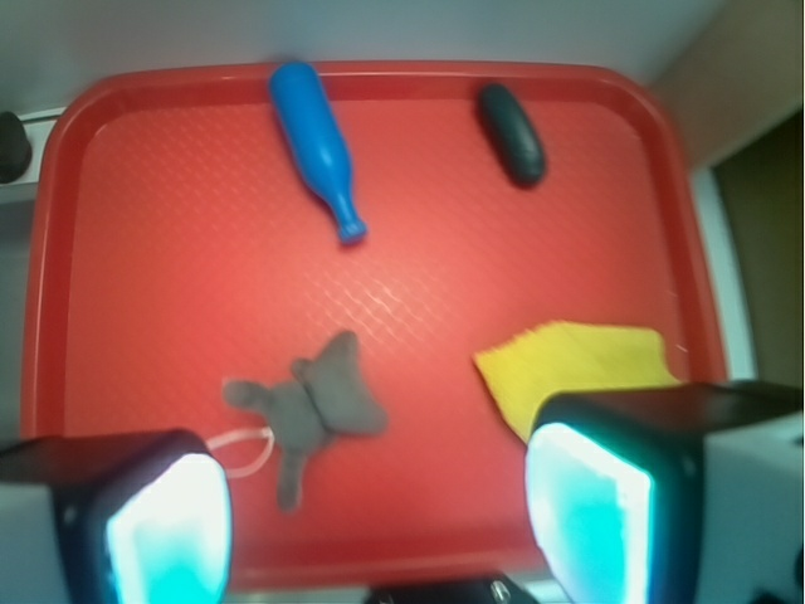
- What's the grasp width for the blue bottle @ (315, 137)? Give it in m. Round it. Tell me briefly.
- The real width of the blue bottle @ (315, 137) is roughly 0.03m.
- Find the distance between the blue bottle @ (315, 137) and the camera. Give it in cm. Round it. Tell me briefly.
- The camera sees the blue bottle @ (315, 137) at a depth of 23cm.
